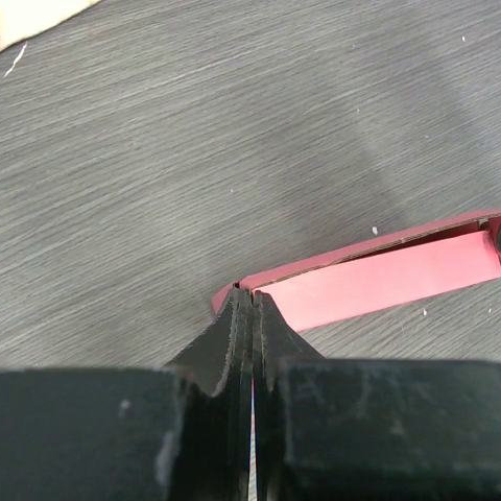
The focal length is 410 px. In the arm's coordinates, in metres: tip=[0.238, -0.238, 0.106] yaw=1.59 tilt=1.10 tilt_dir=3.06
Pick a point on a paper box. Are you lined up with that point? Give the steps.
Paper box: pixel (449, 255)
Spot straight below the gripper: (221, 316)
Offset right in the image ~ 0.090 m
Offset up in the image ~ 0.023 m
Image right, in the arm's axes = (cos(yaw), sin(yaw)) = (cos(1.59), sin(1.59)) = (-0.019, 1.000)
Image up, in the arm's axes = (-sin(yaw), cos(yaw)) = (-1.000, -0.019)
Move = offset right * image right + offset up * image up = 0.090 * (-0.019, 1.000) + 0.023 * (-1.000, -0.019) = (-0.025, 0.090) m
Goal = tip + move = (0.238, -0.238) + (-0.025, 0.090) = (0.213, -0.148) m
Distance to move = sqrt((-0.025)**2 + 0.090**2) = 0.093 m
Lined up (within 0.02 m)? 0.093 >= 0.02, so no
